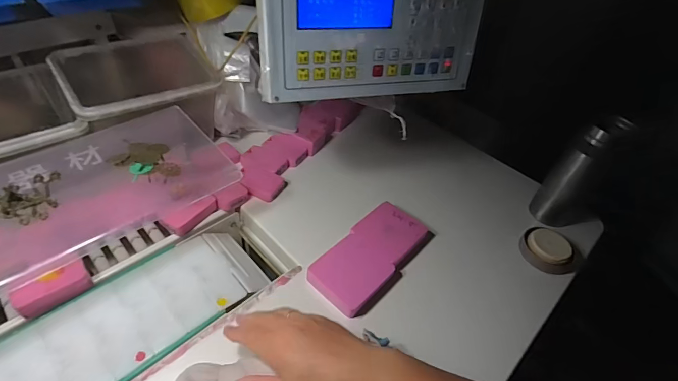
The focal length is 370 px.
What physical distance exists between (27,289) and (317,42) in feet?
1.363

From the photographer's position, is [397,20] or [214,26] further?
[214,26]

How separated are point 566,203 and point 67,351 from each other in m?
0.675

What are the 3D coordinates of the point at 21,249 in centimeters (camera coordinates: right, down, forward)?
(-38.0, 7.0, 42.6)

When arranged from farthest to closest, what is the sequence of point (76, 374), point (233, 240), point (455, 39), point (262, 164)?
point (262, 164) → point (233, 240) → point (455, 39) → point (76, 374)

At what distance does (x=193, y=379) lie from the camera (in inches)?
12.81

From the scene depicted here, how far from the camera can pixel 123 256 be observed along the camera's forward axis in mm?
468

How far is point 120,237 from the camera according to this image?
473 mm

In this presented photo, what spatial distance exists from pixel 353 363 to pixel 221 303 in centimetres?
19.8

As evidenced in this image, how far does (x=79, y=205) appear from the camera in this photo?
456mm

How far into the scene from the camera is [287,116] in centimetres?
64.9

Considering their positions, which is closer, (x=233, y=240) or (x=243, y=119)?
(x=233, y=240)

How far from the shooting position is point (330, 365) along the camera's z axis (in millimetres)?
292

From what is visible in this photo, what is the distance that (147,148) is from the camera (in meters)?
0.452

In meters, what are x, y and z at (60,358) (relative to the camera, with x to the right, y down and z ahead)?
(-0.280, 0.168, 0.360)

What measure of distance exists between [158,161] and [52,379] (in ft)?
0.797

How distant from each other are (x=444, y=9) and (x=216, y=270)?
40.6 centimetres

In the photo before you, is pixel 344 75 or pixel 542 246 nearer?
pixel 344 75

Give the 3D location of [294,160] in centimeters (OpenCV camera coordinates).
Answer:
(-7.7, -5.1, 61.7)

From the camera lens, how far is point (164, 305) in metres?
0.410

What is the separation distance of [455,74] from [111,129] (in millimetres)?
446

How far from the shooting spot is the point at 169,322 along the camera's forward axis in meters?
0.399

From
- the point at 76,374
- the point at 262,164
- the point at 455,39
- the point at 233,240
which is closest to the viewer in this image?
the point at 76,374
